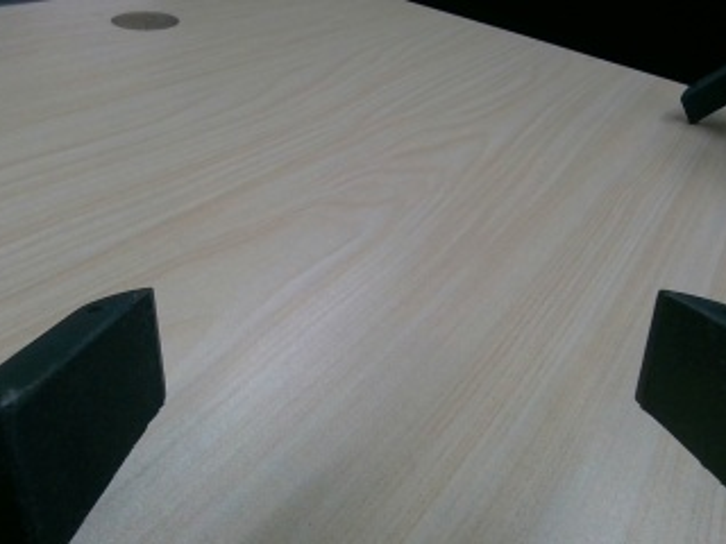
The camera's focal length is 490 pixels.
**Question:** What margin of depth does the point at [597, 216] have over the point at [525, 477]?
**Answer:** 10.2 cm

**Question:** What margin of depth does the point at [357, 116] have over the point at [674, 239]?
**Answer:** 5.9 cm

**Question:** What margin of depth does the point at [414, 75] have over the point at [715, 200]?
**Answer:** 8.5 cm

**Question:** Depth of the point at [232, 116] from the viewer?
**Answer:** 27.1 cm

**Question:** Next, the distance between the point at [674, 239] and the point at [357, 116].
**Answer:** 17.5 cm

